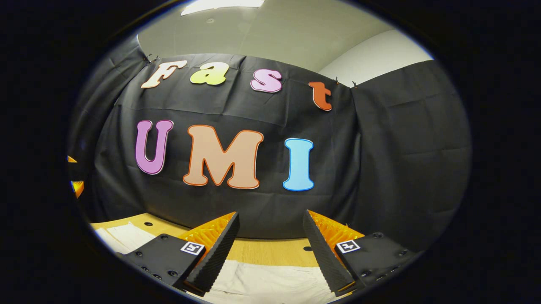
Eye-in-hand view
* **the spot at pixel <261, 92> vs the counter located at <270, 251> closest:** counter located at <270, 251>
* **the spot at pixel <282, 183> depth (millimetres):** 615
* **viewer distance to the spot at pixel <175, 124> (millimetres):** 514
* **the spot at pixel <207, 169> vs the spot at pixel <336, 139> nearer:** spot at pixel <207, 169>
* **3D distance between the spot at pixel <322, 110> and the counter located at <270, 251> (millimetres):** 944
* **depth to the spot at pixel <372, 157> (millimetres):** 731
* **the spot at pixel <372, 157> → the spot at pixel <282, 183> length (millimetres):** 659
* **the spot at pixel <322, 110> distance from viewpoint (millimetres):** 784
